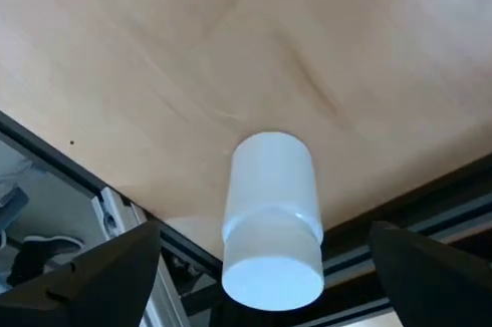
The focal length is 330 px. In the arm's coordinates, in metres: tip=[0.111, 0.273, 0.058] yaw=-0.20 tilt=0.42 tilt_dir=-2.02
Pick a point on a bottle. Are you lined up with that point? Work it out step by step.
Bottle: pixel (273, 222)
Going straight down, the gripper lands at: (269, 121)
Error right in the image ≈ 0.004 m
Error up in the image ≈ -0.009 m
Image right, in the arm's axes = (cos(yaw), sin(yaw)) = (cos(-0.20), sin(-0.20)) = (0.980, -0.199)
Image up, in the arm's axes = (-sin(yaw), cos(yaw)) = (0.199, 0.980)
Move = error right · image right + error up · image up = 0.004 · (0.980, -0.199) + (-0.009) · (0.199, 0.980) = (0.002, -0.010) m
Goal = tip + move = (0.111, 0.273) + (0.002, -0.010) = (0.113, 0.263) m
Distance to move = √(0.002² + (-0.010)²) = 0.010 m
Lined up (within 0.02 m)? 0.010 < 0.02, so yes
